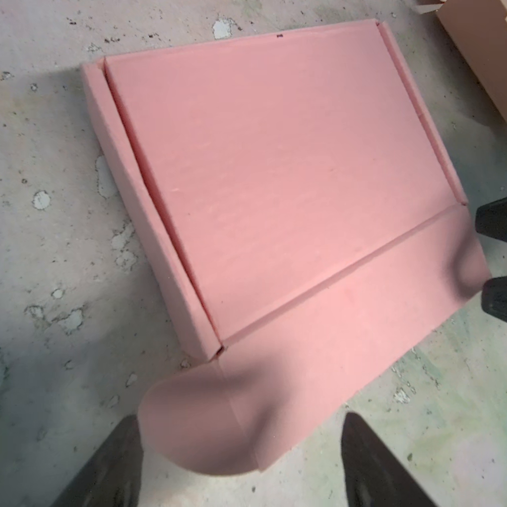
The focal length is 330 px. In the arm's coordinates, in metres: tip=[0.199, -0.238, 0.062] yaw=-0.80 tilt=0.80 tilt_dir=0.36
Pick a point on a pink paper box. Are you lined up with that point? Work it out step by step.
Pink paper box: pixel (282, 166)
Going straight down, the gripper lands at: (213, 416)
Gap right in the image ≈ 0.026 m
Gap up in the image ≈ 0.085 m
Image right, in the arm's axes = (cos(yaw), sin(yaw)) = (cos(-0.80), sin(-0.80)) = (0.697, -0.717)
Image up, in the arm's axes = (-sin(yaw), cos(yaw)) = (0.717, 0.697)
Move = gap right · image right + gap up · image up = 0.026 · (0.697, -0.717) + 0.085 · (0.717, 0.697) = (0.079, 0.041) m
Target = tip + move = (0.199, -0.238) + (0.079, 0.041) = (0.278, -0.197) m
Distance to move = √(0.079² + 0.041²) = 0.089 m
Lined up (within 0.02 m)? 0.089 ≥ 0.02, so no
